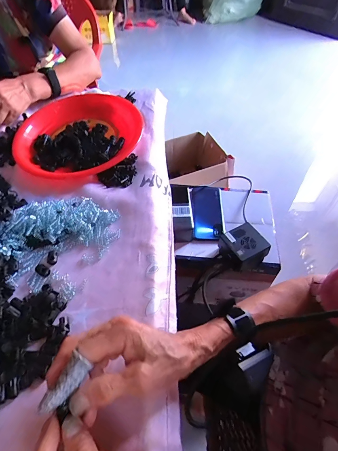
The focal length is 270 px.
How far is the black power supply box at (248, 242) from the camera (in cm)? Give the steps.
Opposite edges: (226, 232), (259, 265)
True span ≈ 9.6 cm
Span in the image = √((259 - 226)² + (265 - 232)²) = 47 px
Distance = focal length · true span / span in the image = 270 · 9.6 / 47 = 55.1 cm
